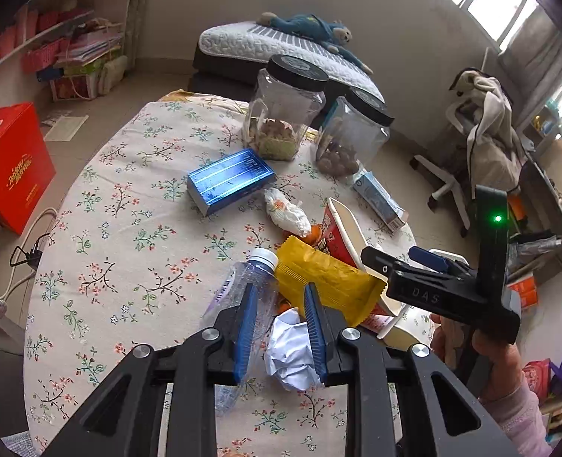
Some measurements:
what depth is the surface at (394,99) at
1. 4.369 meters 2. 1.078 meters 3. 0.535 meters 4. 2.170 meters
2. 1.078 meters
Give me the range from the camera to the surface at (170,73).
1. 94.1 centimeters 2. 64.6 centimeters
1. 94.1 centimeters
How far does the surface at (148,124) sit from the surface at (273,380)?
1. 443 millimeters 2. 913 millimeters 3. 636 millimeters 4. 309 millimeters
1. 443 millimeters
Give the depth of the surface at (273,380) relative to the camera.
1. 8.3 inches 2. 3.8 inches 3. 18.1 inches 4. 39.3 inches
1. 8.3 inches
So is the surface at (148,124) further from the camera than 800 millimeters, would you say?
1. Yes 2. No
2. No
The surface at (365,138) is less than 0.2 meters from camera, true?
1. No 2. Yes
1. No
